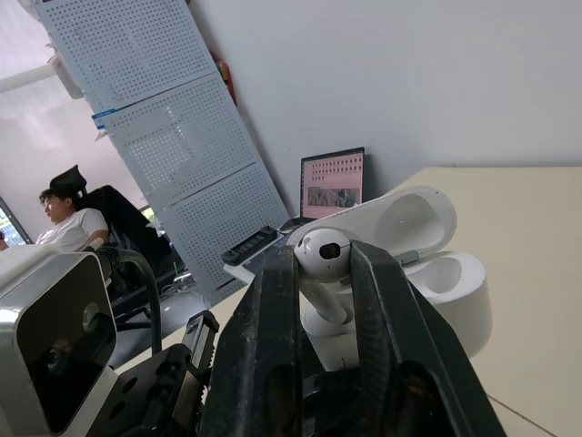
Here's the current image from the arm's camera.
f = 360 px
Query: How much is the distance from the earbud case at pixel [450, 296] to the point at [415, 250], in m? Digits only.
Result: 0.021
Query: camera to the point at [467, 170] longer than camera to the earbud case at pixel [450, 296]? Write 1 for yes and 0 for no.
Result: 1
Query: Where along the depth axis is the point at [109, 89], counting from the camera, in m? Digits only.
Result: 1.165
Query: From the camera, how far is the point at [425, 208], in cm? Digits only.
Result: 11.7
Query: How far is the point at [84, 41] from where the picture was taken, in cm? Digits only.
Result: 111.7
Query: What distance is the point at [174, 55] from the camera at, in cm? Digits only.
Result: 121.6
